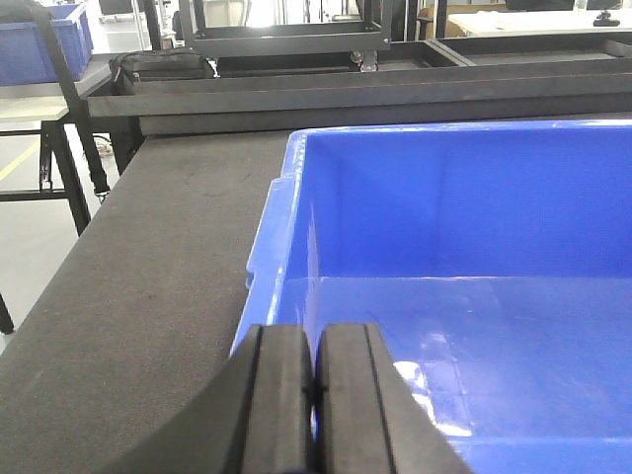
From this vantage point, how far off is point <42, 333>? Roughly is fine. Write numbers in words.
Five hundred two millimetres

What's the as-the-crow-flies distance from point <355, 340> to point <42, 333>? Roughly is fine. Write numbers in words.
Five hundred millimetres

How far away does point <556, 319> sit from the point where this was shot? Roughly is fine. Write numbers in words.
Four hundred seventy-one millimetres

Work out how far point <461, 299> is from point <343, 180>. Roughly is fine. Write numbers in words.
One hundred seventy-three millimetres

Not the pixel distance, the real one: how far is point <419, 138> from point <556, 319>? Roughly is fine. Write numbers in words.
Two hundred nineteen millimetres

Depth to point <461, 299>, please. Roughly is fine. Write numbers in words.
Five hundred millimetres

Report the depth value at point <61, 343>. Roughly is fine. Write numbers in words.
Four hundred eighty-six millimetres

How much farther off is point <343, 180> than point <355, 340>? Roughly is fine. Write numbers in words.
Three hundred eighty-six millimetres

